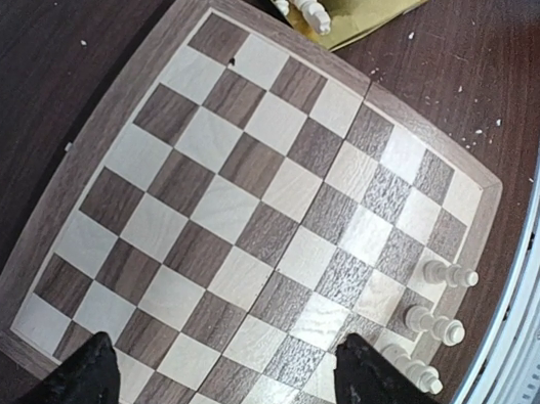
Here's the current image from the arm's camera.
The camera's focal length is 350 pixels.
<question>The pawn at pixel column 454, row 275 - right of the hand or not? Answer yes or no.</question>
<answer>Yes</answer>
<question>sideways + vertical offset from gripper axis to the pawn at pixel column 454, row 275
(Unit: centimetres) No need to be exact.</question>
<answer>Right: 14 centimeters / down: 4 centimeters</answer>
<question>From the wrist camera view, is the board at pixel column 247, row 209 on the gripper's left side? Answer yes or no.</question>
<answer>No</answer>
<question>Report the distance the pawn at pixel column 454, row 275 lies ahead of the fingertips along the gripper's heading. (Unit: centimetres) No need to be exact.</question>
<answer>7 centimeters</answer>
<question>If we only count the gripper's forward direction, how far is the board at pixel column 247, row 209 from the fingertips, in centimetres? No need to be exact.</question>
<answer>11 centimeters</answer>
